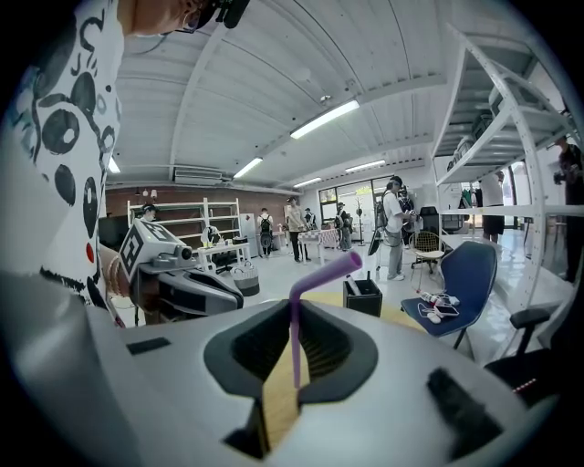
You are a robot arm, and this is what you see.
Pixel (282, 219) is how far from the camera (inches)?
228.0 in.
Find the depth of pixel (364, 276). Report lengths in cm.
229.0 cm.
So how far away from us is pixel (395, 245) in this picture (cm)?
188.4 cm.
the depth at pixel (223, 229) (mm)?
4333 mm.
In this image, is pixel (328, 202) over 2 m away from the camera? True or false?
True.
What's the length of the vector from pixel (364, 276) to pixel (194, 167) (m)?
4.740 m.
